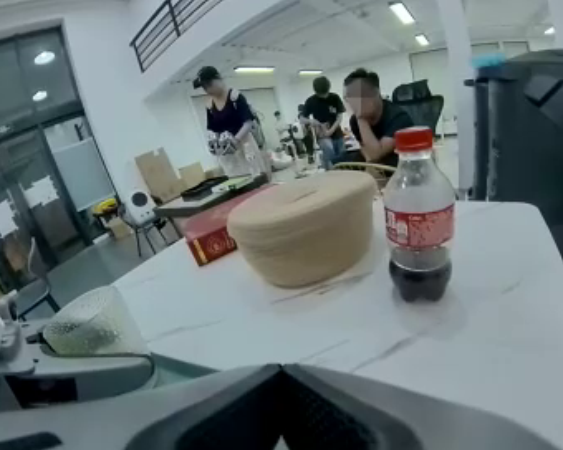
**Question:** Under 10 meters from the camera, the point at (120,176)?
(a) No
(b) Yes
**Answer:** (b) Yes

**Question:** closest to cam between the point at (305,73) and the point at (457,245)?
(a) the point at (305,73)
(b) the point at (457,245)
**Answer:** (b) the point at (457,245)

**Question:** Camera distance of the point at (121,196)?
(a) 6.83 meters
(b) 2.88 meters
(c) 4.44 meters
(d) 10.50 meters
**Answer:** (c) 4.44 meters

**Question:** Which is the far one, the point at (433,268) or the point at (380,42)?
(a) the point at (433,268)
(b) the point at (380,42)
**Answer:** (b) the point at (380,42)

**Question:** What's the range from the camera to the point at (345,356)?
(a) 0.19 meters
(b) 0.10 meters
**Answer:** (a) 0.19 meters

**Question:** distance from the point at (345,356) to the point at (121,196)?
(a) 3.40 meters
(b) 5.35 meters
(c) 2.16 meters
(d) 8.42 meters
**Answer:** (b) 5.35 meters

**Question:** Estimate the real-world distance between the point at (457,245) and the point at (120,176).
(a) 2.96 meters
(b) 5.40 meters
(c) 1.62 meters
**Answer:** (b) 5.40 meters

